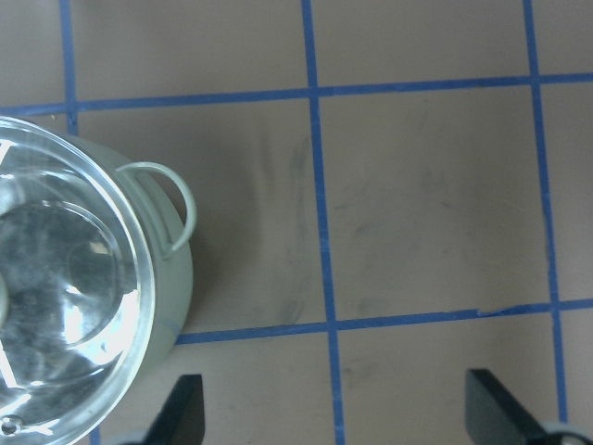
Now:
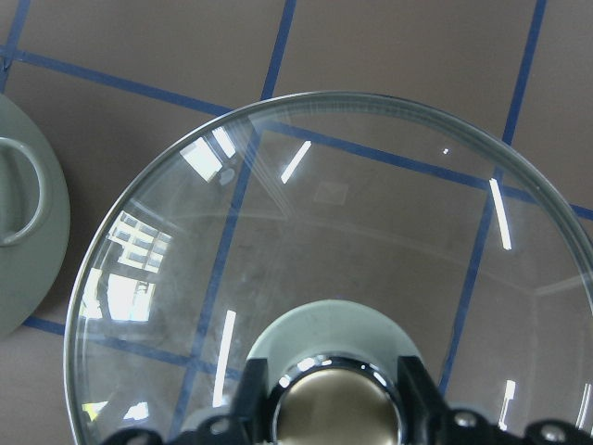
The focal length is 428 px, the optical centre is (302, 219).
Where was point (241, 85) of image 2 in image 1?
[286, 65]
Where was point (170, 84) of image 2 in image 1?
[225, 86]
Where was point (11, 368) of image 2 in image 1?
[173, 386]
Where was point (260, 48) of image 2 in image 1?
[292, 27]
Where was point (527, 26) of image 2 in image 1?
out of view
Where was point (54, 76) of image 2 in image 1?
[119, 114]
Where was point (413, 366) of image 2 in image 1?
on the gripper
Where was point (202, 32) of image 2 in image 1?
[236, 31]
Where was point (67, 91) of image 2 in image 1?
[135, 123]
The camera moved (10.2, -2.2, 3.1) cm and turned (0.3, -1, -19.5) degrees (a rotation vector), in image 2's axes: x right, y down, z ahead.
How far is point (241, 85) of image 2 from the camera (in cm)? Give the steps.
In image 1: (286, 65)
Lens distortion: small
Without the rotation = (286, 65) rotated by (-0.3, 1, 19.5) degrees = (345, 72)
Disparity in x = 345 − 241 = 104 px
Pixels from centre = 345 − 302 = 43 px
Depth = (focal length × move right − pixels from centre × move ahead) ÷ disparity = (428 × 10.2 − 43 × 3.1) ÷ 104 = (4365.6 − 133.3) ÷ 104 = 4232.3 ÷ 104 = 40.7 cm
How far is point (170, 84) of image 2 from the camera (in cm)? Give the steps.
In image 1: (225, 86)
Lens distortion: small
Without the rotation = (225, 86) rotated by (-0.3, 1, 19.5) degrees = (281, 72)
Disparity in x = 281 − 170 = 111 px
Pixels from centre = 281 − 302 = -21 px
Depth = (focal length × move right − pixels from centre × move ahead) ÷ disparity = (428 × 10.2 − (-21) × 3.1) ÷ 111 = (4365.6 − (-65.1)) ÷ 111 = 4430.7 ÷ 111 = 39.9 cm
